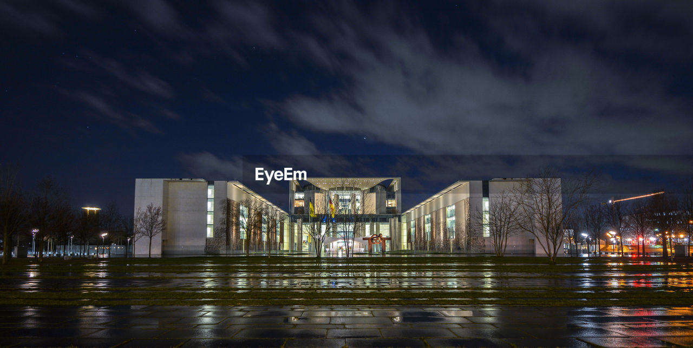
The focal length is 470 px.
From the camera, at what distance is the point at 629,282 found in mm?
21422

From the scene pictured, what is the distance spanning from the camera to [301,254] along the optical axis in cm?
7931

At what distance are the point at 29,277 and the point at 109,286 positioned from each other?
8740 millimetres

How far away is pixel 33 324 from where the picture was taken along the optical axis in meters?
10.9

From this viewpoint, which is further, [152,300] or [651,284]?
[651,284]

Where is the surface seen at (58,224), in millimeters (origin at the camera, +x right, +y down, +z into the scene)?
(-28065, 4964, 46031)

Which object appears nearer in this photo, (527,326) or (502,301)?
(527,326)

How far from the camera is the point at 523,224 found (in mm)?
62875

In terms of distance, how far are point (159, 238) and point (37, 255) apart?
1670 cm

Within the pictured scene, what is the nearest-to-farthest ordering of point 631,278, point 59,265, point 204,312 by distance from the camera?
point 204,312
point 631,278
point 59,265

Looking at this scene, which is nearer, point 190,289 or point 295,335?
point 295,335

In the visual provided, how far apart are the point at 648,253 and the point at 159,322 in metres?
88.6

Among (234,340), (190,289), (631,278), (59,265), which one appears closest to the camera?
(234,340)

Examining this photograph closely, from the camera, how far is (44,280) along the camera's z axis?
23.3 m

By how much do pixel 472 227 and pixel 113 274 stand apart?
57.0 m

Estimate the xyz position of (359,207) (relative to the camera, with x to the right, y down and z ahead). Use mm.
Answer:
(1704, 4312, 60625)

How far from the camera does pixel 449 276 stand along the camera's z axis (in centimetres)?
2456

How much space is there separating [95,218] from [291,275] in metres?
61.3

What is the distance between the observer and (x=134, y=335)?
9.71 meters

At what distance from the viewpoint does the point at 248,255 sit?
5931cm

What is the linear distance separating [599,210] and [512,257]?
30.7 m

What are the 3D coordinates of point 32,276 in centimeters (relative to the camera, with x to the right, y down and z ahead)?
(-1699, 556, 2552)

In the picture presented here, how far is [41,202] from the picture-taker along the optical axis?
154ft
